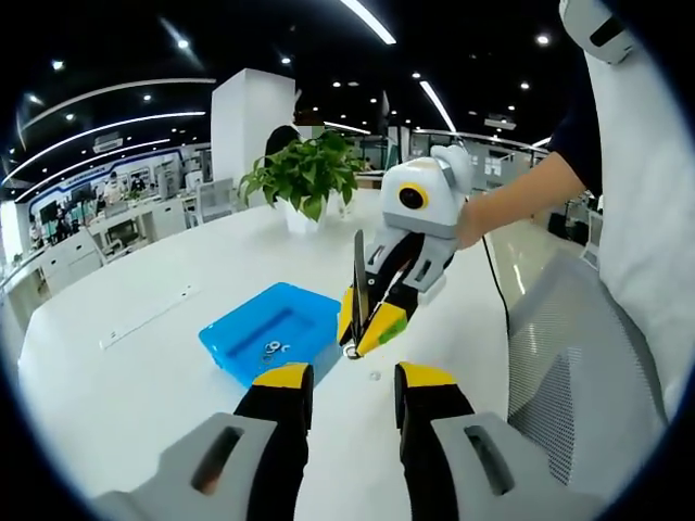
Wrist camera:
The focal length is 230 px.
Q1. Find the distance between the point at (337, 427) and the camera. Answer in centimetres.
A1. The point at (337, 427) sits about 19.0 centimetres away.

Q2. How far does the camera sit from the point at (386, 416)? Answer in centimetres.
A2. Somewhere near 20.2 centimetres.

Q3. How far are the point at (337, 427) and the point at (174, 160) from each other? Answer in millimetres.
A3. Straight line: 6259 millimetres.

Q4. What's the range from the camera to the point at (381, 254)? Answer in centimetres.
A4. About 21.8 centimetres from the camera.

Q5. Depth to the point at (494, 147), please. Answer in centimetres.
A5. 450.4 centimetres.

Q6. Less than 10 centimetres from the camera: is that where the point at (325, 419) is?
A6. no

